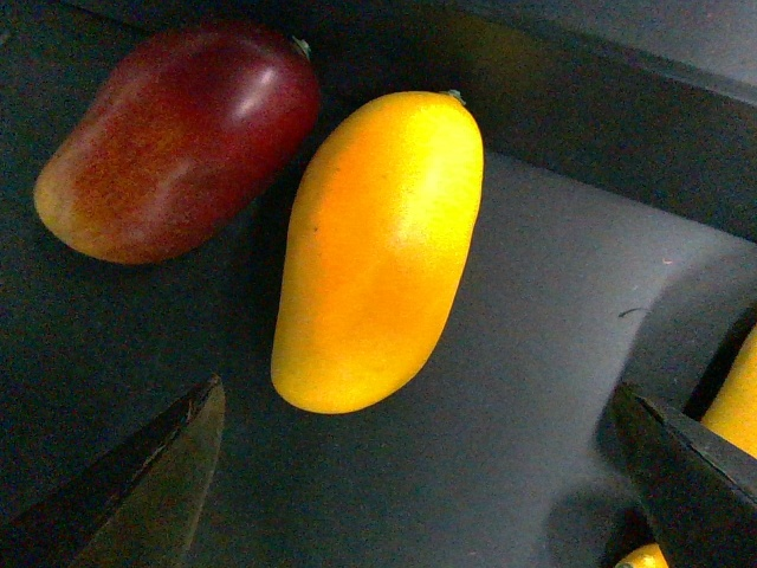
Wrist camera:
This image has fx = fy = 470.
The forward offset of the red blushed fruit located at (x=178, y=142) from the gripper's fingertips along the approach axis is 3.1 inches.
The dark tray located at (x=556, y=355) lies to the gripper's right.
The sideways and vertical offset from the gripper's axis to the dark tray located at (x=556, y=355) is 2.5 inches right and 1.9 inches down.
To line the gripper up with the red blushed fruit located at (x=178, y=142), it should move 2.9 inches left and 1.4 inches up.
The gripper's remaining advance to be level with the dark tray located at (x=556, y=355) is 2.9 inches.
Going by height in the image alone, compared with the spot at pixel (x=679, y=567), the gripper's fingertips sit higher.
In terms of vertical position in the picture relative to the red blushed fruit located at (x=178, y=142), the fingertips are further down.
